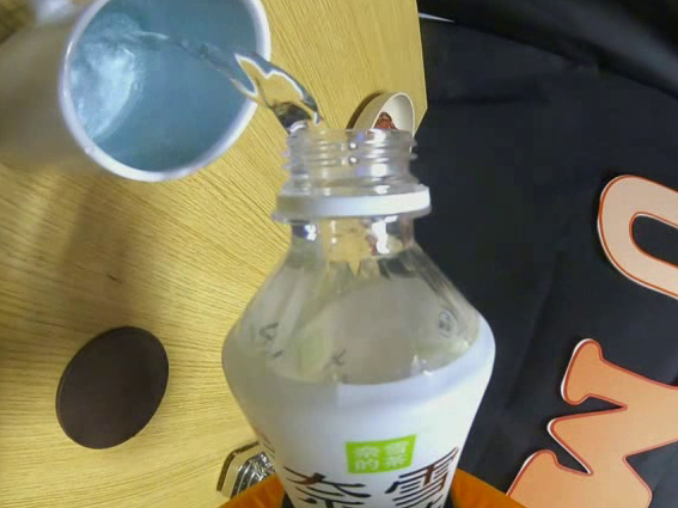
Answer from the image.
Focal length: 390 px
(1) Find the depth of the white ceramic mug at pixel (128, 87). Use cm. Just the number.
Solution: 14.5
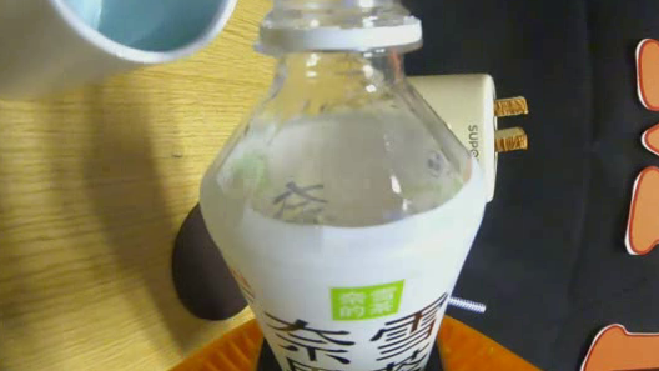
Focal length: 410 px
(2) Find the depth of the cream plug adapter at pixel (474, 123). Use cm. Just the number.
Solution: 30.7
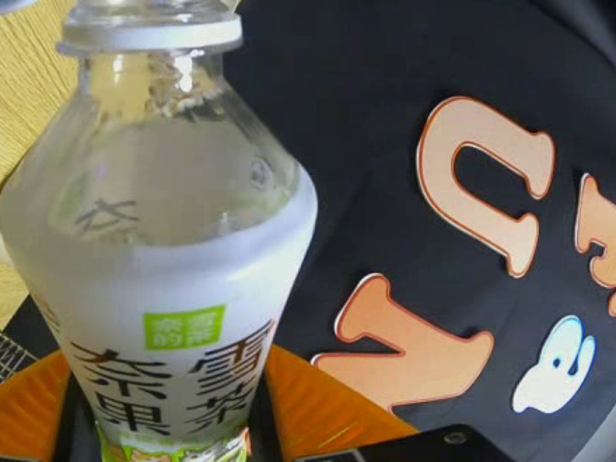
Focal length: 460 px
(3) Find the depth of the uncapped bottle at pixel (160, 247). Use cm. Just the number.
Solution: 6.5
